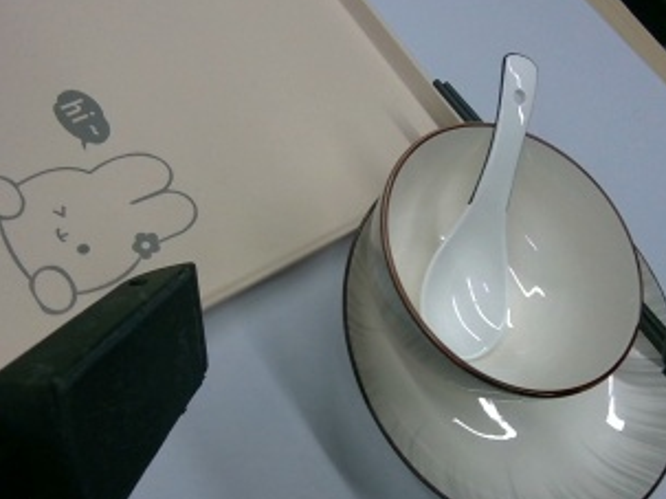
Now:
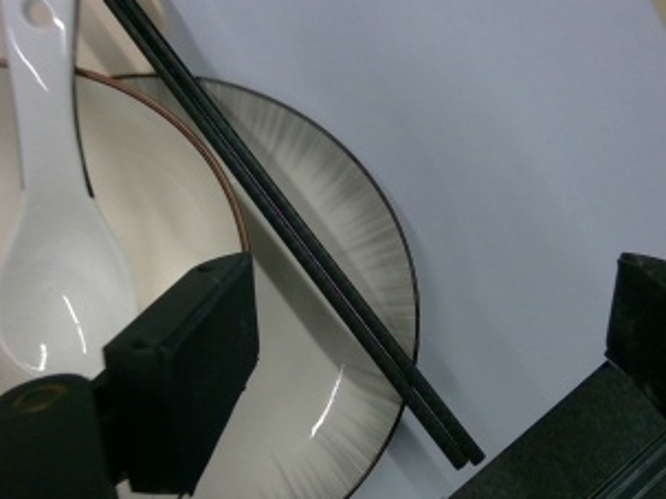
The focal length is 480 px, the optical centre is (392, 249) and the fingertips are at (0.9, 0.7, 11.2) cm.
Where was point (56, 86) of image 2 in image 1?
[514, 141]
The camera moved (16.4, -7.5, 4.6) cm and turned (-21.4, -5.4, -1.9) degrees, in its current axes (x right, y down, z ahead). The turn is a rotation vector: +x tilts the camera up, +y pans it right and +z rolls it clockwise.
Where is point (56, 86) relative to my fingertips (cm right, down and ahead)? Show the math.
Same point in image 1: (514, 141)
Lens distortion: small
With the camera's turn undone = (514, 141) rotated by (21.4, 5.4, 1.9) degrees = (599, -77)
Parallax in x = 599 − 56 = 543 px
Pixels from centre = 599 − 392 = 207 px
Depth = (focal length × move right − pixels from centre × move ahead) / parallax = (480 × 16.4 − 207 × 4.6) / 543 = (7872 − 952.2) / 543 = 6919.8 / 543 = 12.7 cm
Right of the camera = (x − centre x) × depth / focal length = (56 − 392) × 12.7 / 480 = -8.9 cm
Down from the camera = (y − centre y) × depth / focal length = (86 − 249) × 12.7 / 480 = -4.3 cm
From the fingertips = (right, down, depth) − fingertips = (-8.9, -4.3, 12.7) − (0.9, 0.7, 11.2) = (-9.8, -5.0, 1.5) cm
Between the fingers? no
